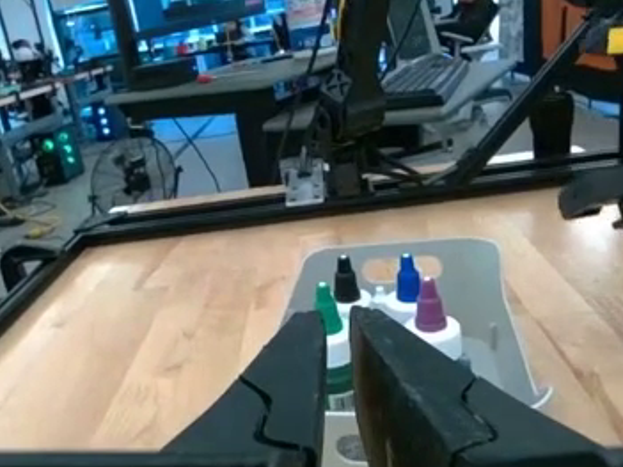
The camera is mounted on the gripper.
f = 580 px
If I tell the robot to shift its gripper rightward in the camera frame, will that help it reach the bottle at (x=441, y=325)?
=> Yes.
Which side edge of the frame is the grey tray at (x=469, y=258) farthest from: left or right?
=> Left.
